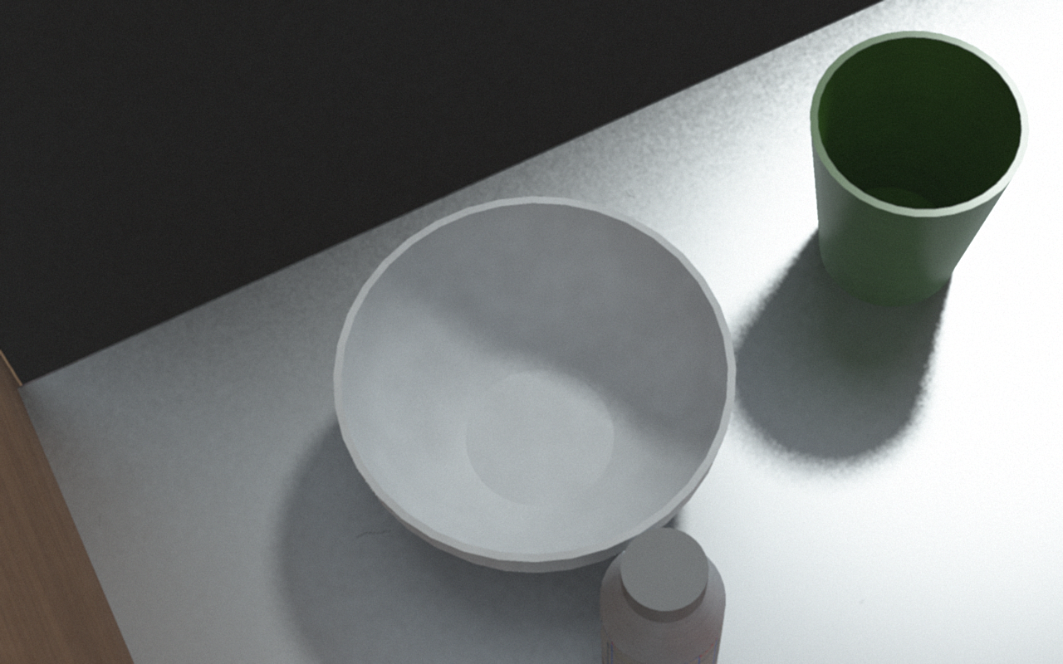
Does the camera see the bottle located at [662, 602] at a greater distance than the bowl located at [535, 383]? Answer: no
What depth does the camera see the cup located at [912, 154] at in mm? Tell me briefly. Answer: Roughly 850 millimeters from the viewpoint.
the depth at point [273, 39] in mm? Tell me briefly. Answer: Maybe 1019 millimeters.
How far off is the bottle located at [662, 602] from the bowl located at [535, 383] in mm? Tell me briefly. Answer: Estimated: 165 millimeters.
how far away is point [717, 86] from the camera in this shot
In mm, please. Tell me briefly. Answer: It's roughly 901 millimeters from the lens.
